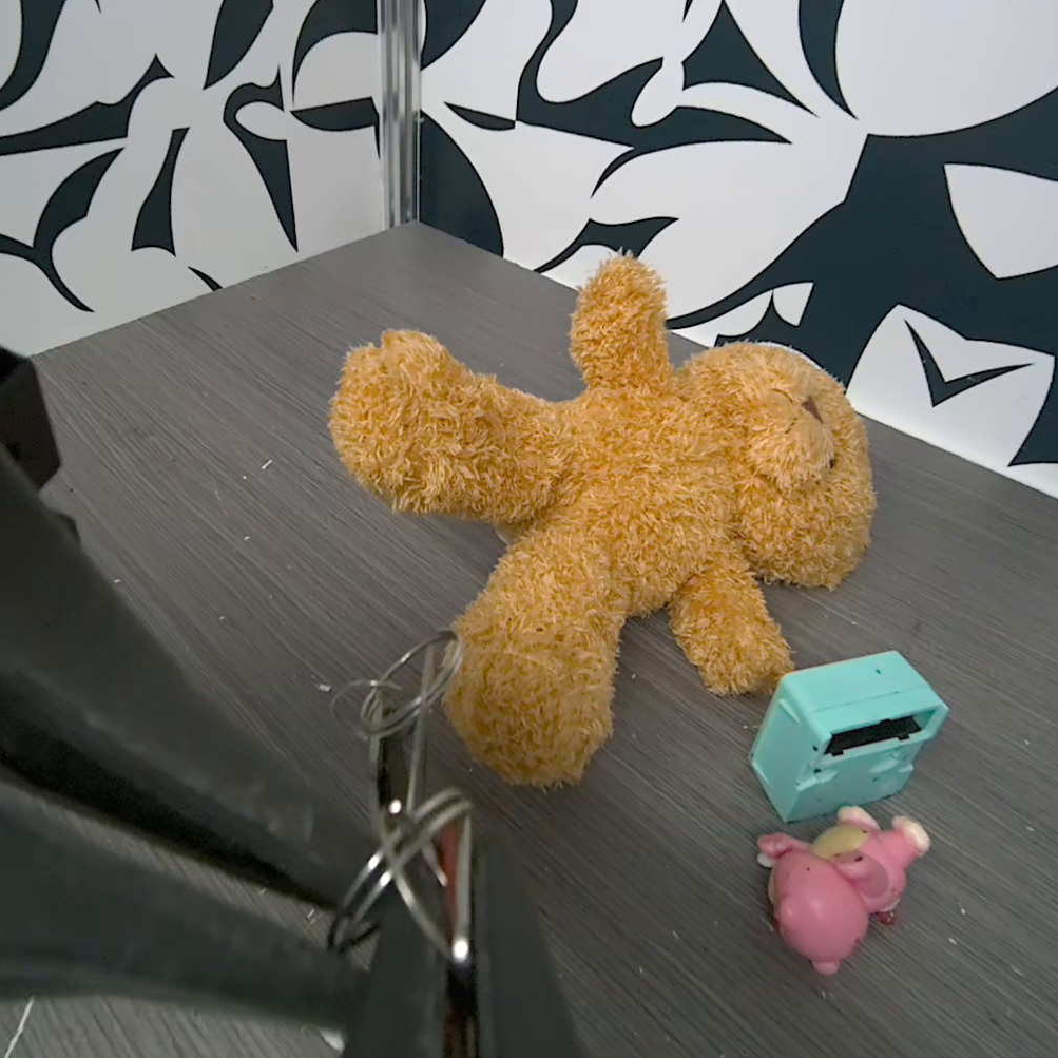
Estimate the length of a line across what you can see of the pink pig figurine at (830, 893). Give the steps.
Real span ≈ 5.4 cm
Opposite edges: (774, 913), (907, 867)
Span in pixels = √((907 − 774)² + (913 − 867)²) = 141 px
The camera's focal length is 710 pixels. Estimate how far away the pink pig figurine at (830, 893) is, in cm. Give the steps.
Depth = focal length × real span ÷ span in pixels = 710 × 5.4 ÷ 141 = 27.2 cm
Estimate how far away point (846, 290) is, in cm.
57.5
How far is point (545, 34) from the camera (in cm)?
67.4
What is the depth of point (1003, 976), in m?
0.268
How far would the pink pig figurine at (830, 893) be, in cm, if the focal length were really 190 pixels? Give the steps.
Depth = focal length × real span ÷ span in pixels = 190 × 5.4 ÷ 141 = 7.3 cm
